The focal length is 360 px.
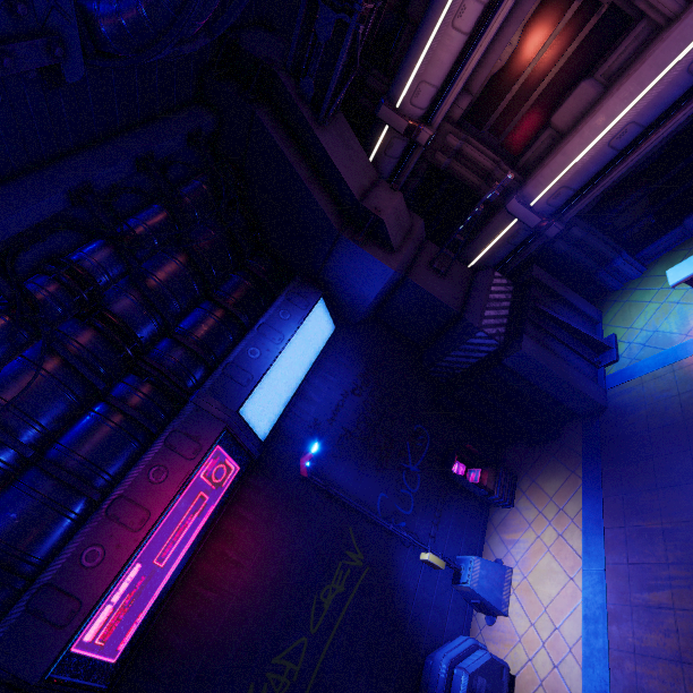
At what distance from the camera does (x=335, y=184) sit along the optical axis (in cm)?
936

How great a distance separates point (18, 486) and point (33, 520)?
0.67 meters

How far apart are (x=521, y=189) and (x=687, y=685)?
1078cm

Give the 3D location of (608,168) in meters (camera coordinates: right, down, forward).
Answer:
(6.85, -4.66, 9.46)

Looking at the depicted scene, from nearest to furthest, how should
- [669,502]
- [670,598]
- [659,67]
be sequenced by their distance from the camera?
[670,598], [669,502], [659,67]

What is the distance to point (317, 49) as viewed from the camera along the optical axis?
7757 mm

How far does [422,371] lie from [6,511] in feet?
35.7

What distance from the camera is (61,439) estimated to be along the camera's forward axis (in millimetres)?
7000

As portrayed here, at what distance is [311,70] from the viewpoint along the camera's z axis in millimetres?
8089

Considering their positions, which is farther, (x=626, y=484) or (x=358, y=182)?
(x=358, y=182)

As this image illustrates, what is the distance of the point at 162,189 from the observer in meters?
7.50

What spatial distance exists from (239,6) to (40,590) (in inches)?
354

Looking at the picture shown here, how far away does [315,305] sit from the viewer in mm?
10825

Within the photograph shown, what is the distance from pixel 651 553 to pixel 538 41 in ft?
38.0

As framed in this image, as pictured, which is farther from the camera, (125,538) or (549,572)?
(549,572)

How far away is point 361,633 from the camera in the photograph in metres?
8.21

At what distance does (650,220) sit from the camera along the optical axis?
10601mm

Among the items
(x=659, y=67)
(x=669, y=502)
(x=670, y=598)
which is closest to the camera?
(x=670, y=598)

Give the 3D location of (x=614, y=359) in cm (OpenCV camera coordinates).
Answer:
(737, 35, 1001)

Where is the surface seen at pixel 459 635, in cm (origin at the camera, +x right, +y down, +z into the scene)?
(278, 714, 900)

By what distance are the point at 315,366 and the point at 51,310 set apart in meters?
6.52

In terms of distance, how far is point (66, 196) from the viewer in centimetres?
612

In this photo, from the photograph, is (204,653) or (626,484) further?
(626,484)
